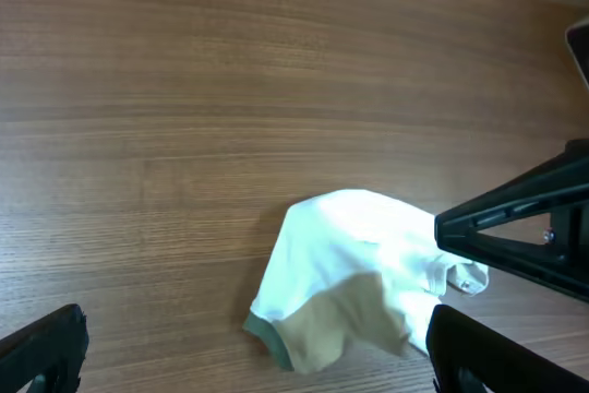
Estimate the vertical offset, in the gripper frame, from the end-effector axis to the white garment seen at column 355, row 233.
12.3cm down
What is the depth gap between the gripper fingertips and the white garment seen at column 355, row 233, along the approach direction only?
Approx. 24.4cm
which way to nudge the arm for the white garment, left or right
Right
